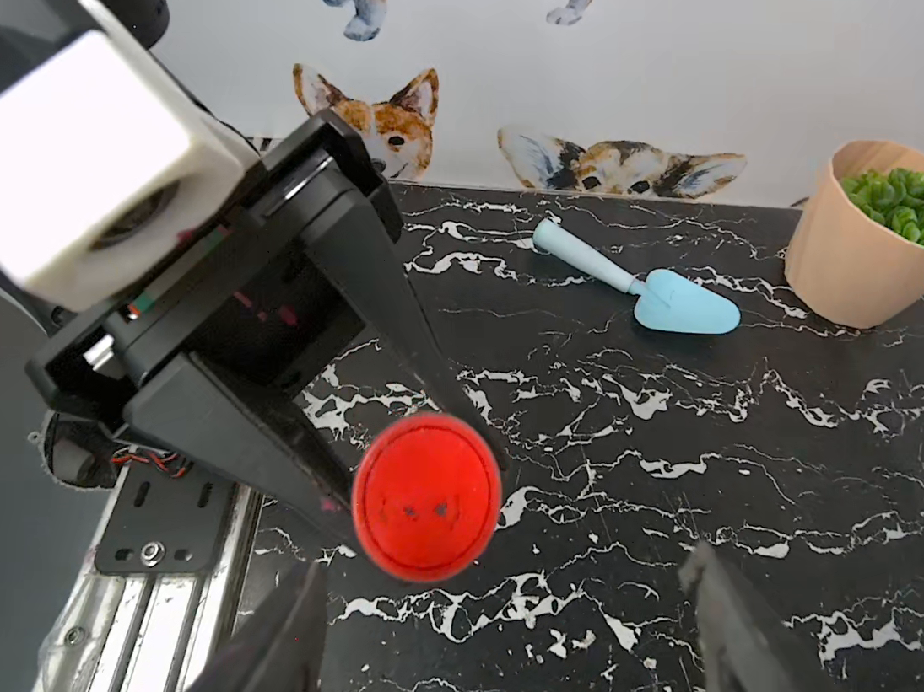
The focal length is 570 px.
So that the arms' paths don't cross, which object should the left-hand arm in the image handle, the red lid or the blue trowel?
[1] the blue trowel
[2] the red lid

2

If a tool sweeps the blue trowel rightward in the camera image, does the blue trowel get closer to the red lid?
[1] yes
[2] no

2

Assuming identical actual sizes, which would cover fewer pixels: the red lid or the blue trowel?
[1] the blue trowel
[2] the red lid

1

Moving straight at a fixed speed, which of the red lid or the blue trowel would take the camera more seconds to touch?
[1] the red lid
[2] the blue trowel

2

